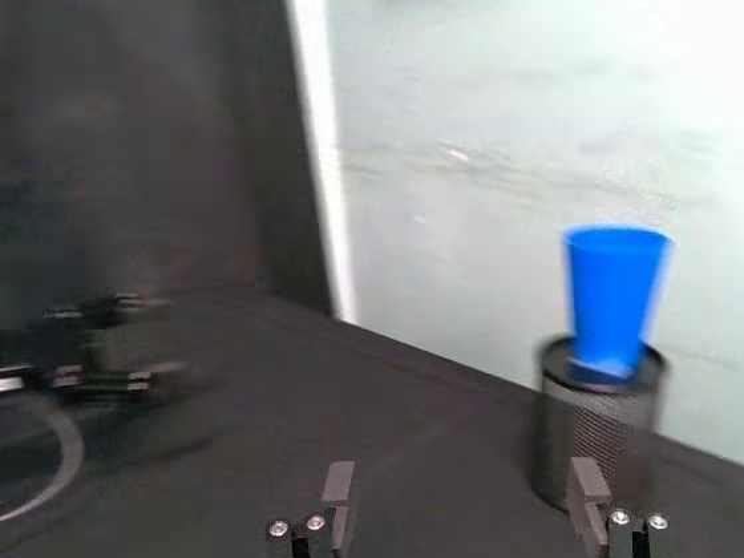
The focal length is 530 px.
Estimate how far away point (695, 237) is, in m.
0.607
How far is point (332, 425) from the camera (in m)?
0.461
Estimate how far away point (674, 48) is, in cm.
56.5
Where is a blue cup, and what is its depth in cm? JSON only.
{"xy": [615, 261], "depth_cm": 30.5}
